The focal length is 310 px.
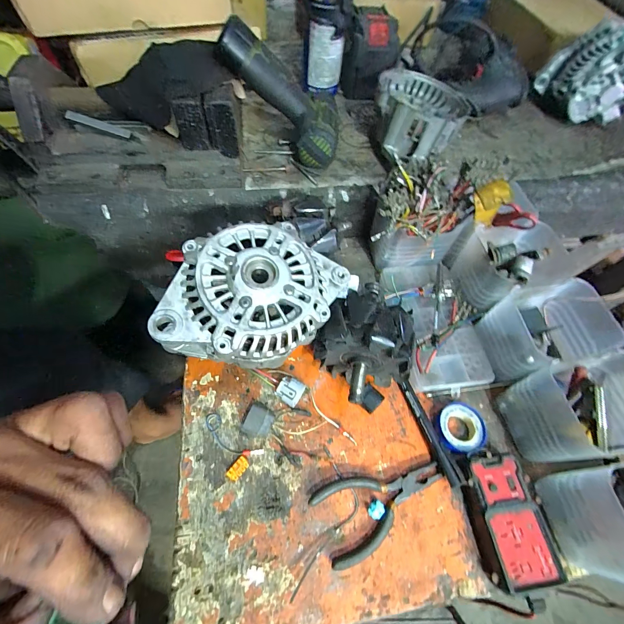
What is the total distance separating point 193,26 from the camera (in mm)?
458

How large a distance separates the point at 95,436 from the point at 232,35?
42.9 centimetres

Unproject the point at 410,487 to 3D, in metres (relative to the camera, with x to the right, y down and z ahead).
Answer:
(0.099, 0.176, 0.314)

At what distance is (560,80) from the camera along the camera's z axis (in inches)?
21.47

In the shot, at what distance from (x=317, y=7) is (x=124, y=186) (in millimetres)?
374

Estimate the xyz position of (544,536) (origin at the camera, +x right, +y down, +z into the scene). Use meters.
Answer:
(0.216, 0.210, 0.292)

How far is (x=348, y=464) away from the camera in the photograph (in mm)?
330

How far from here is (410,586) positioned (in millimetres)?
283

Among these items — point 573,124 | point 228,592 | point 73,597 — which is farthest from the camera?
point 573,124

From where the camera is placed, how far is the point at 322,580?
28.0cm

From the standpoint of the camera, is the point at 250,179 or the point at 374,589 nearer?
the point at 374,589

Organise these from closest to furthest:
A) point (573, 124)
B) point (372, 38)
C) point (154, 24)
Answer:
point (154, 24) → point (372, 38) → point (573, 124)

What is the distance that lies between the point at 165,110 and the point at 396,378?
1.346 ft

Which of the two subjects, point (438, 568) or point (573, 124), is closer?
point (438, 568)

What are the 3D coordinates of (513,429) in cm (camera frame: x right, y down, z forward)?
(22.9, 13.3, 35.6)

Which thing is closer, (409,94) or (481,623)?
(409,94)

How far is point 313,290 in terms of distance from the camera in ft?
0.962

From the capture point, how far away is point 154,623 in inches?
22.73

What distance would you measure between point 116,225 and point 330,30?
0.425m

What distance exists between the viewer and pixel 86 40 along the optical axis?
43.6 centimetres

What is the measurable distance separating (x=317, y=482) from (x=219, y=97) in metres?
0.442

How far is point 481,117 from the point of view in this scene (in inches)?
20.92

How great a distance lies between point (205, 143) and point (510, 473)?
51.3 centimetres
